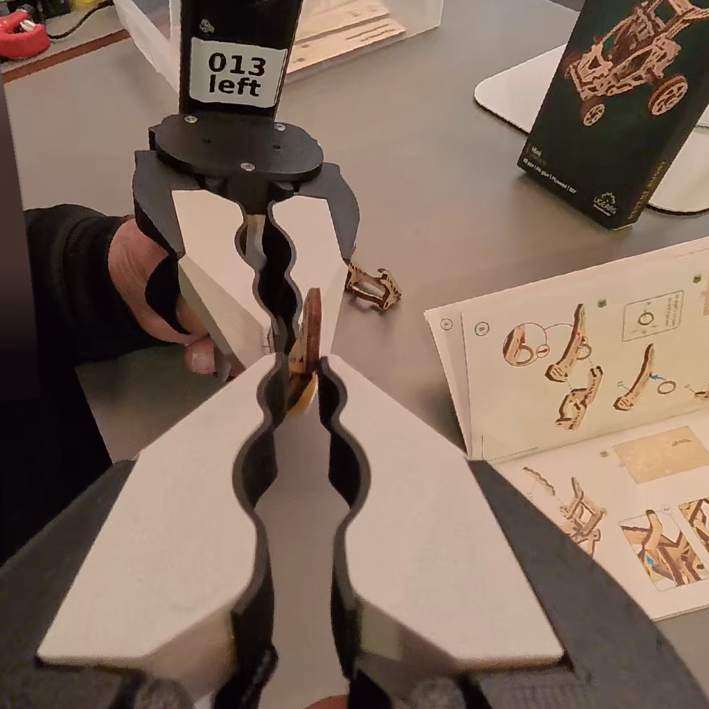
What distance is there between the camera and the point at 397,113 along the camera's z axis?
498 mm

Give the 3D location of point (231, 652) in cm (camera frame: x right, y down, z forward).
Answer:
(-1.7, 4.0, 6.5)

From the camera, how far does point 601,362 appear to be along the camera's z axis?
265 mm

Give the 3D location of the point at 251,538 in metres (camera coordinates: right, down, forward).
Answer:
(-0.016, 0.028, 0.075)

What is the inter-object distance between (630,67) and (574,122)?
0.140 feet

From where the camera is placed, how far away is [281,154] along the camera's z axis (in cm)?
23.8

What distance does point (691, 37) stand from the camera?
31.7 cm

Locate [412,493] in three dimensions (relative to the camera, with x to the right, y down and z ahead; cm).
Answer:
(0.9, 2.3, 8.7)

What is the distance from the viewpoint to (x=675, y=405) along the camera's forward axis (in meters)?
0.289

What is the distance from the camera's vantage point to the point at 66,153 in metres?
0.495

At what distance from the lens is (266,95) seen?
0.249 m

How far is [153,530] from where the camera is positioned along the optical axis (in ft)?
0.246

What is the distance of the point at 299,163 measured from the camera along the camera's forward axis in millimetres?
236
